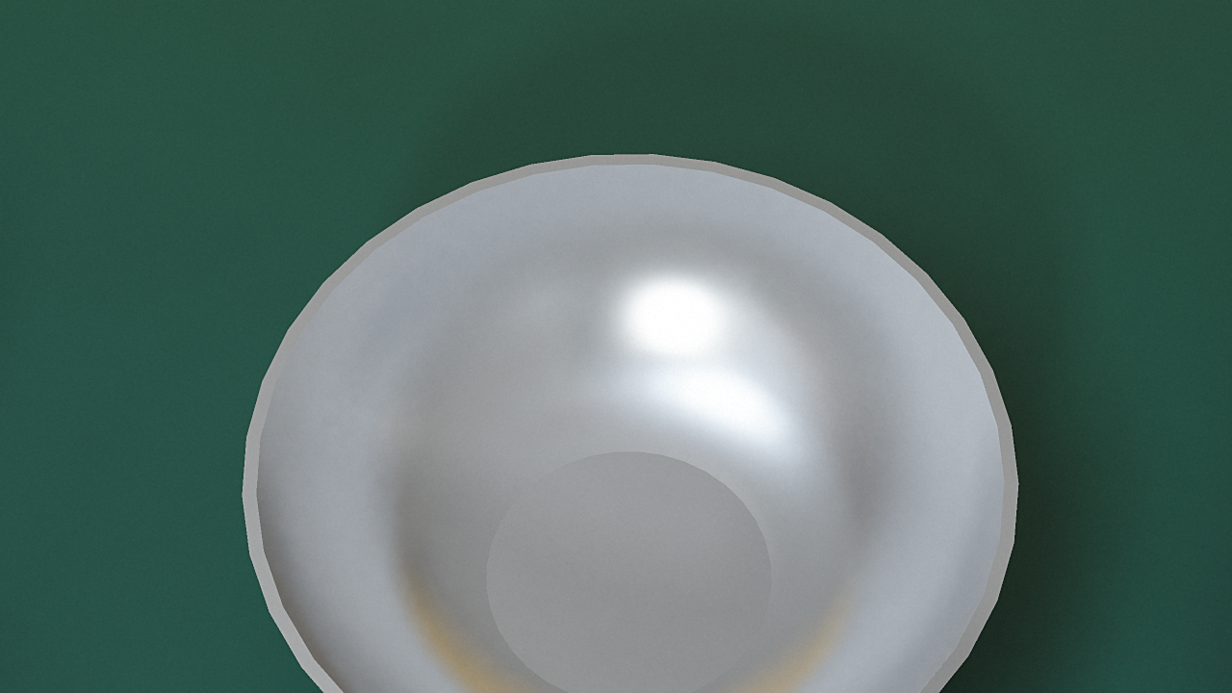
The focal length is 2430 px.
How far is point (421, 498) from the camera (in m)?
0.565
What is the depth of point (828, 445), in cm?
57.0
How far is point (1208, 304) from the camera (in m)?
0.607
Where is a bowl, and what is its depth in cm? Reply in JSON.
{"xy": [629, 448], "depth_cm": 57.9}
